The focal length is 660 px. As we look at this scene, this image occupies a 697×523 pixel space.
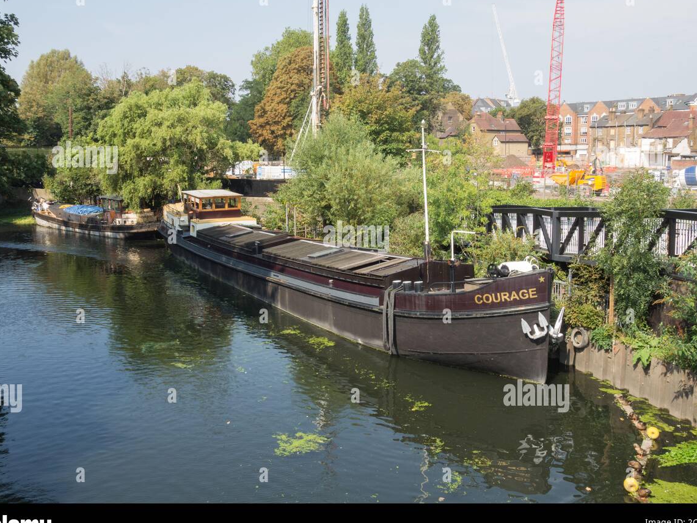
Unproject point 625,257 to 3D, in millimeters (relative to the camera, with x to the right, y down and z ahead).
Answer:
(9953, -143, 23465)

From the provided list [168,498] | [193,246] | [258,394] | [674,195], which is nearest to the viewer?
[168,498]

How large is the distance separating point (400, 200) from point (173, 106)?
121 feet

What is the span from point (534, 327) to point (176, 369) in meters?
14.3

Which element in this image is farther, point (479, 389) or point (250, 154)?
point (250, 154)

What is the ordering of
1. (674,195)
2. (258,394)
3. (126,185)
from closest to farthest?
(258,394)
(674,195)
(126,185)

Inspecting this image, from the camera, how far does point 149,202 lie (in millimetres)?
72051

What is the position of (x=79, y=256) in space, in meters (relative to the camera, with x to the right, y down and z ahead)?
(-22.78, -0.44, 55.84)

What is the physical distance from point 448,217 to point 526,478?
730 inches

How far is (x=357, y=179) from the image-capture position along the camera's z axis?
41624 millimetres

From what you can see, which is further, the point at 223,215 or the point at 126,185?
the point at 126,185

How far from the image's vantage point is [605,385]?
24.0 meters

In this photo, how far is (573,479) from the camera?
17860mm

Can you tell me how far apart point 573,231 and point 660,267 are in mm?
4624

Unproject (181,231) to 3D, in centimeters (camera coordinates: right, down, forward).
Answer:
(-1410, -249, 5553)

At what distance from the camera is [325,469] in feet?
59.9

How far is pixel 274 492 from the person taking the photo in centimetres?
1703

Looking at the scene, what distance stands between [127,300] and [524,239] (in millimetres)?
23677

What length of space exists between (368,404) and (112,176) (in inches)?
2095

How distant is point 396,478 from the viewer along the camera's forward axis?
17807 millimetres

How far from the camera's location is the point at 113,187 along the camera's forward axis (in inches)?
2735

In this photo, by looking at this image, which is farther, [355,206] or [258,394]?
[355,206]
